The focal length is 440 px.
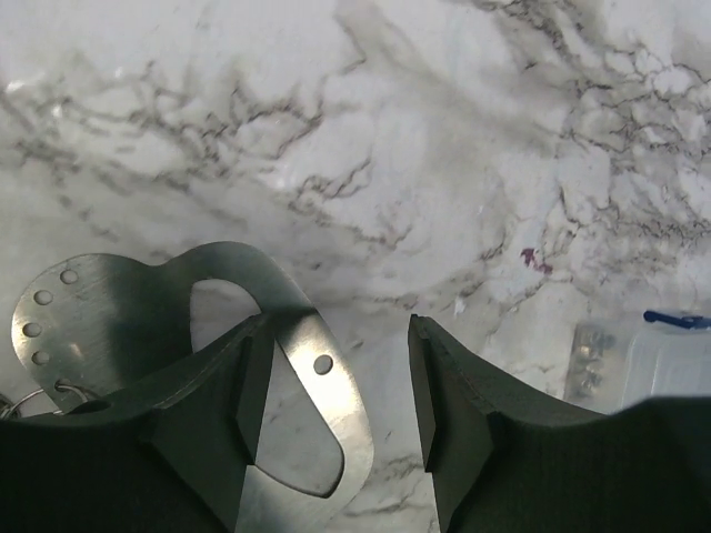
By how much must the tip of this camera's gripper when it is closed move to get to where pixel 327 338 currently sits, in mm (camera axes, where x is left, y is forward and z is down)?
(6, 18, 6)

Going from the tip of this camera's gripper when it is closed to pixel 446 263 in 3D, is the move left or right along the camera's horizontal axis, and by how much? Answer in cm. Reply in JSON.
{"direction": "right", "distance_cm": 4.4}

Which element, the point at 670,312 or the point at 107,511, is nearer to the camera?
the point at 107,511

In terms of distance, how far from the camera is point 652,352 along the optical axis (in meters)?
0.201

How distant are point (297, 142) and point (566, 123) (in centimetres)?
13.6

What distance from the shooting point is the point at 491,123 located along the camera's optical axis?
0.186 meters

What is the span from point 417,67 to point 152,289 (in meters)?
0.124

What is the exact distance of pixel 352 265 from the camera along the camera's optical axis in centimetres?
16.7

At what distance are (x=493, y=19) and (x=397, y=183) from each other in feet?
0.266

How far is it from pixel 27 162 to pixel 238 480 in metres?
0.102

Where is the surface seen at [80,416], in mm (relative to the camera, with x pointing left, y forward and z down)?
(43, 67, 22)

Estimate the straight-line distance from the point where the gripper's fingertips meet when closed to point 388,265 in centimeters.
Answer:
3.8

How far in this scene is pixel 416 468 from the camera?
7.85 inches

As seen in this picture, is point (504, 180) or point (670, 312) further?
point (670, 312)

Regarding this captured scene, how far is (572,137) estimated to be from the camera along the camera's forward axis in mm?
211

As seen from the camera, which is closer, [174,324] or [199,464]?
[199,464]

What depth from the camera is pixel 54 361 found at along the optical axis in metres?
0.127

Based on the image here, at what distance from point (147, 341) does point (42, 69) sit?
0.266 ft

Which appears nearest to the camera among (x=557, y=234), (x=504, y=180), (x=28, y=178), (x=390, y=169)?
(x=28, y=178)

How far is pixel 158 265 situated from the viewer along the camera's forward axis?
13.5 cm

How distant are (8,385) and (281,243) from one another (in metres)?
0.089

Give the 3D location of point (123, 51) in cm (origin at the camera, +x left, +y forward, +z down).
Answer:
(6.7, 12.2, -6.2)

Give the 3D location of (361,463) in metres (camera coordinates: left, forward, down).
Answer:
(-0.001, 0.184, 0.081)

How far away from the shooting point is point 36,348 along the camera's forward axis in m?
0.124

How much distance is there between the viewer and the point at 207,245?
0.141 meters

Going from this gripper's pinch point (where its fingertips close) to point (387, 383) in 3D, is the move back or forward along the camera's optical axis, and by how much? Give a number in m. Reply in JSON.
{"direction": "forward", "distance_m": 0.035}

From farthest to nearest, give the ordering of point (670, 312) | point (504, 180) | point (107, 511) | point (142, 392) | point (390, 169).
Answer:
point (670, 312)
point (504, 180)
point (390, 169)
point (142, 392)
point (107, 511)
